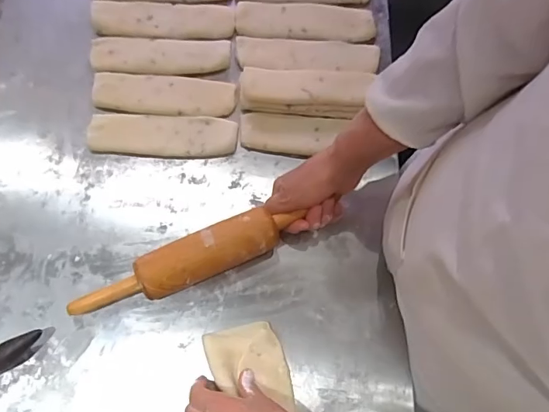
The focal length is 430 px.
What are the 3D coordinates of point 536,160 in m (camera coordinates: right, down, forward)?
(0.129, -0.021, 0.241)

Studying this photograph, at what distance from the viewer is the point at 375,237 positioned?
579 millimetres

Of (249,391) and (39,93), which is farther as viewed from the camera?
(39,93)

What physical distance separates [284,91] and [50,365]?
450 millimetres

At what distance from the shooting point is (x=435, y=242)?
0.363 metres

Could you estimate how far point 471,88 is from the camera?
0.381m

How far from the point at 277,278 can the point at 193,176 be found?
0.566 ft

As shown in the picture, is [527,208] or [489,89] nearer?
[527,208]

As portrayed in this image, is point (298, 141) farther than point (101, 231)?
Yes

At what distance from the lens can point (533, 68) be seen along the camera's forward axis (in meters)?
0.366

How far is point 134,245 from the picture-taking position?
0.529 meters

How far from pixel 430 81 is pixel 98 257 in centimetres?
40.2

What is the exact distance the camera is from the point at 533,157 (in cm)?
24.4

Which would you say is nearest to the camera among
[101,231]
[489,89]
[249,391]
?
[489,89]

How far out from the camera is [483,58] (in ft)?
1.180

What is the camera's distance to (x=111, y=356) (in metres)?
0.481

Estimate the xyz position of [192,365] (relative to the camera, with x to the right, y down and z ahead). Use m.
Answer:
(-0.098, 0.190, 0.492)

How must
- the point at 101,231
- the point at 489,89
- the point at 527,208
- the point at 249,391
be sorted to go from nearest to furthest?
the point at 527,208
the point at 489,89
the point at 249,391
the point at 101,231

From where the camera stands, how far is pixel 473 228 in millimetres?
312

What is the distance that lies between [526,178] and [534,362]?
4.26 inches

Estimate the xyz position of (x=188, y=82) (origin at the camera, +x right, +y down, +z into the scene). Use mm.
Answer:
(-120, -166, 605)

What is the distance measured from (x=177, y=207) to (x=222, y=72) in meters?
0.204

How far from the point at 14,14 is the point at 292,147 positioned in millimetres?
444
